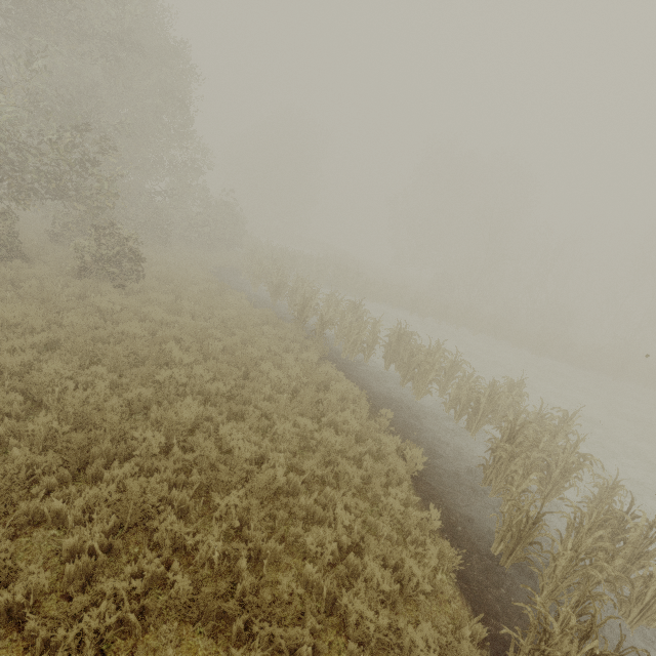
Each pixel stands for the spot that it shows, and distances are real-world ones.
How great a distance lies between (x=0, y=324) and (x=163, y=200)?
14444mm

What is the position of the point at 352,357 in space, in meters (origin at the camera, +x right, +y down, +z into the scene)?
(0.95, 1.16, 12.98)

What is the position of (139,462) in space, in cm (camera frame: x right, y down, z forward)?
(-317, 227, 554)

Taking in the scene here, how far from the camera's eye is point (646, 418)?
17.6m

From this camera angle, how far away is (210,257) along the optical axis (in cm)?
2152

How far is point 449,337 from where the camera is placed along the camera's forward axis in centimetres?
2197

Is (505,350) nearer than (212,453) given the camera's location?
No

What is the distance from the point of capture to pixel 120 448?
5.48 metres

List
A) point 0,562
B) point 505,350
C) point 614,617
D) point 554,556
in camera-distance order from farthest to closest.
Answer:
point 505,350, point 554,556, point 0,562, point 614,617

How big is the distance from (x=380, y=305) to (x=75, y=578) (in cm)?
2274

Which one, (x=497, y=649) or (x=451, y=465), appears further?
(x=451, y=465)

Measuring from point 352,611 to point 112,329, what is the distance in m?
8.77

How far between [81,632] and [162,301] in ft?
32.0

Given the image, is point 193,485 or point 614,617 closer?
point 614,617

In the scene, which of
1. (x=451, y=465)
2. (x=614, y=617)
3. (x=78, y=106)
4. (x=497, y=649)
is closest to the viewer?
(x=614, y=617)

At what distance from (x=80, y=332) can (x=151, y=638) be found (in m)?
7.27

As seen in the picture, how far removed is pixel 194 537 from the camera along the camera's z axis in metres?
4.79

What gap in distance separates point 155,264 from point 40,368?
10.6 meters

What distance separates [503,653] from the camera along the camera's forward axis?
14.9 feet

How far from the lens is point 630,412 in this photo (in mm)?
17844

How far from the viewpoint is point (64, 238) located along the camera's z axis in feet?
50.2

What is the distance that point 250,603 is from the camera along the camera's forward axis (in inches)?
157
